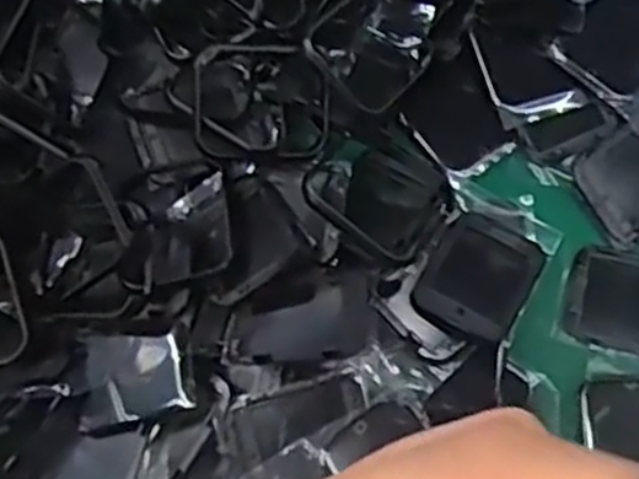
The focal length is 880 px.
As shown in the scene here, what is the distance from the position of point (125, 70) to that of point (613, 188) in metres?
0.163

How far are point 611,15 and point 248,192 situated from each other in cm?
13.2

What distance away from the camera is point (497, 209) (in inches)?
11.44

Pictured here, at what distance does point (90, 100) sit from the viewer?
0.300 metres

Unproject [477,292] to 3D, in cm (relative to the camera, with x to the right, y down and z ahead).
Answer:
(5.0, 1.7, 27.8)

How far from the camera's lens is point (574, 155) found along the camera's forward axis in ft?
0.928

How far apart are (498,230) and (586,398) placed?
6.1 centimetres

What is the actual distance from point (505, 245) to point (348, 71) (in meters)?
0.079

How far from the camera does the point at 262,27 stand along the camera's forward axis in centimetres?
28.4

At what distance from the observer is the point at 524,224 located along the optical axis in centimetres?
28.9

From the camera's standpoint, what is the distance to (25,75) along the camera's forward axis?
0.277m

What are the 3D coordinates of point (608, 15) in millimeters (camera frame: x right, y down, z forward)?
(95, -74, 280)

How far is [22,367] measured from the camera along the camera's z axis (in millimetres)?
281

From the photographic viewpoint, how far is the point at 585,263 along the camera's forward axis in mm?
284

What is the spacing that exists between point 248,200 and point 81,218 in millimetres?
54

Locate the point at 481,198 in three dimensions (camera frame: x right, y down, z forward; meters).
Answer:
(0.054, -0.014, 0.291)

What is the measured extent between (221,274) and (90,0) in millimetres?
106

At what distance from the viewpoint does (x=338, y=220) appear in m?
0.280
